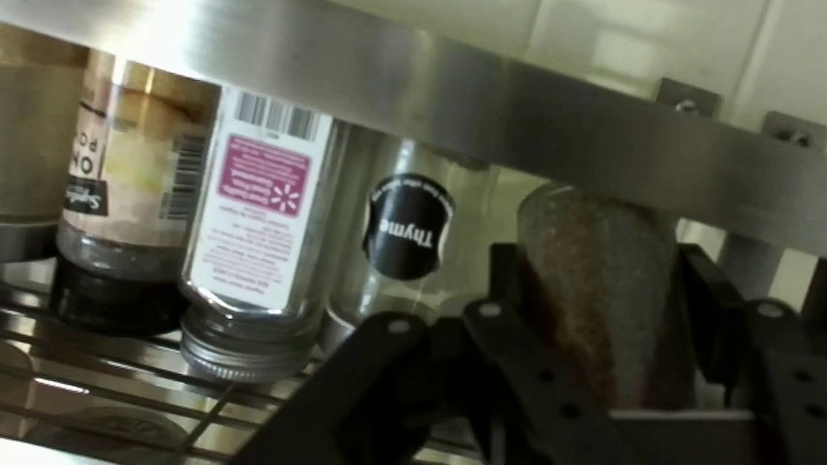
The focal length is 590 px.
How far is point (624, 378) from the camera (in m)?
0.134
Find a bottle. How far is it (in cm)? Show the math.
Location: (249, 285)
Opposite edges: (192, 228), (318, 249)
Size in the image = sqrt((318 - 192)**2 + (249 - 228)**2) = 128 px
Actual size ~ 3.7 cm
Distance from the camera = focal length * actual size / size in the image = 590 * 3.7 / 128 = 17.1 cm
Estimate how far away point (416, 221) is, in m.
0.174
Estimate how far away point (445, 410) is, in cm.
12.0
